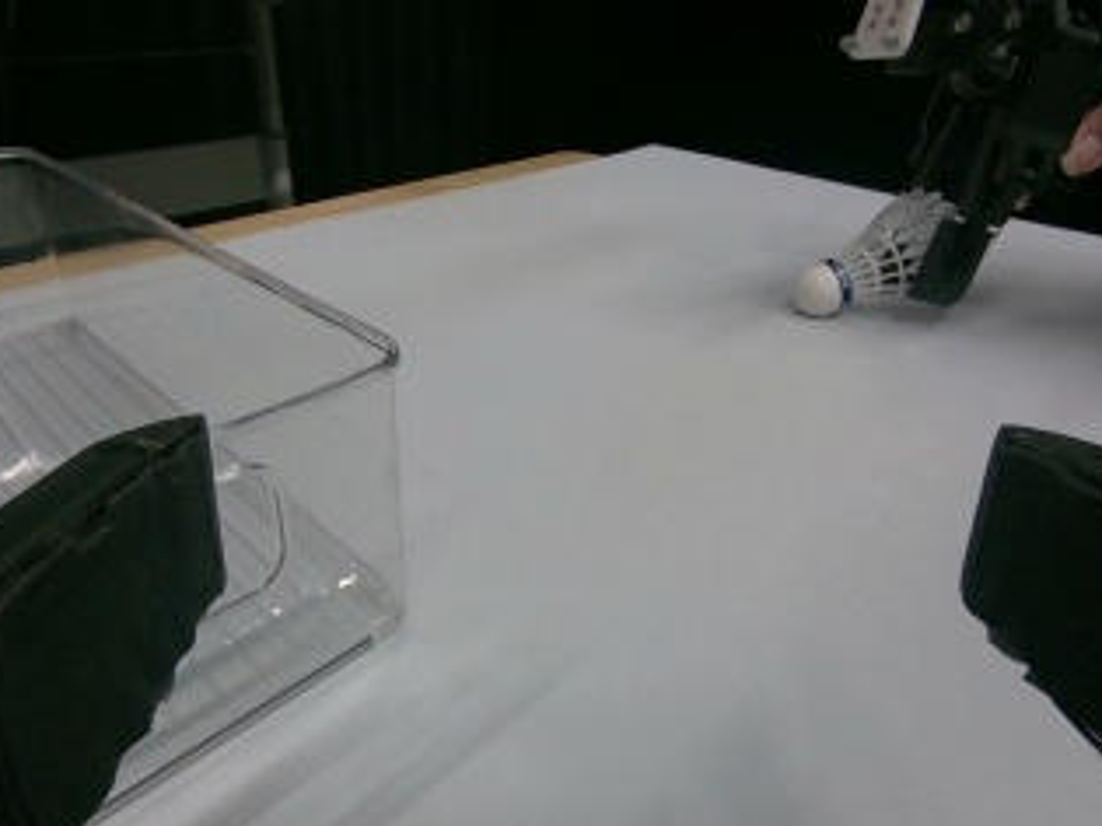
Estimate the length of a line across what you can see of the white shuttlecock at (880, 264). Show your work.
True span ≈ 3.5 cm
Opposite edges: (859, 238), (903, 292)
Span in the image = sqrt((903 - 859)^2 + (292 - 238)^2) = 70 px
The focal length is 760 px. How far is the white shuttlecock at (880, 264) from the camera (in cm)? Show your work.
Depth = focal length * true span / span in the image = 760 * 3.5 / 70 = 38.0 cm
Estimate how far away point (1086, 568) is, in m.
0.070
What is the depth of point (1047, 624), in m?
0.075
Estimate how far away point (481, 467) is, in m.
0.263
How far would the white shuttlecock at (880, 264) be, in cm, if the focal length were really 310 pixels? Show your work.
Depth = focal length * true span / span in the image = 310 * 3.5 / 70 = 15.5 cm
